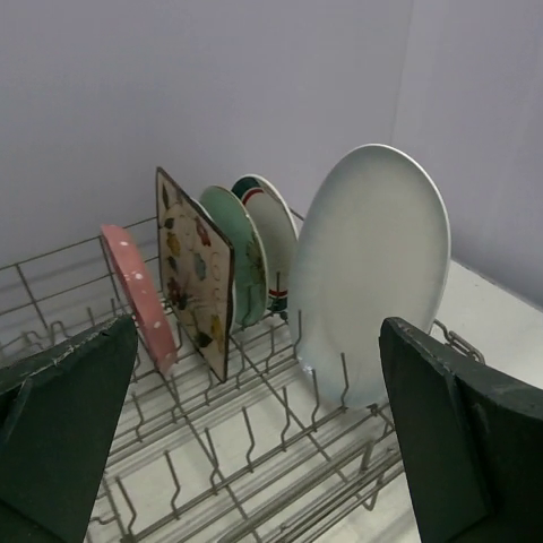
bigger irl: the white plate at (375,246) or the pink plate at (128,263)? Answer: white plate
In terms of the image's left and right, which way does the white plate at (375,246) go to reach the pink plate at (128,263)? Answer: left
